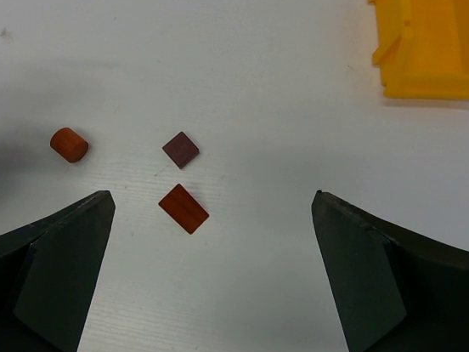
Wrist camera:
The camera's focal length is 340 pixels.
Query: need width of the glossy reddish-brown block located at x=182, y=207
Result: 2.8 cm
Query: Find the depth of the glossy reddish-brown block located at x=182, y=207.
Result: 34.2 cm
